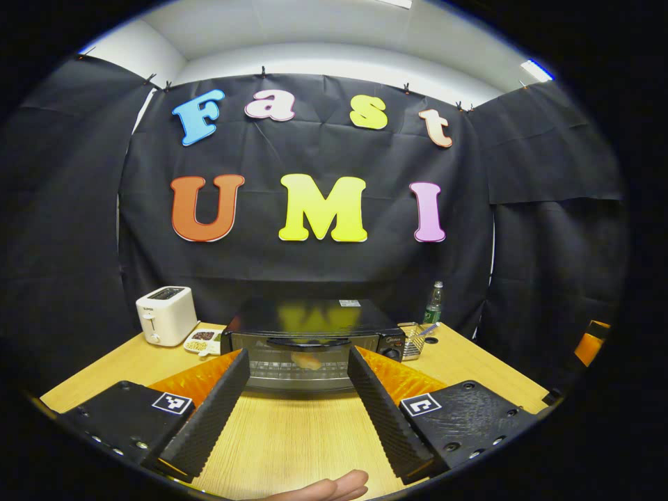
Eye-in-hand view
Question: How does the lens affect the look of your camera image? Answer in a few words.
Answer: Fisheye distortion with dark corners

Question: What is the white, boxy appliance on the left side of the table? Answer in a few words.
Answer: A toaster

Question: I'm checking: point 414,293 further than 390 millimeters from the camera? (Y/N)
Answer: Y

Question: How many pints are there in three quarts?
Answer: There are six pints in three quarts.

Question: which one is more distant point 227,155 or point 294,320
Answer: point 227,155

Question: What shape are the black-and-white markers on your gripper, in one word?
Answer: Square

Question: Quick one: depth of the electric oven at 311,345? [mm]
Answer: 328

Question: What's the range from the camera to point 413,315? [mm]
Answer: 924

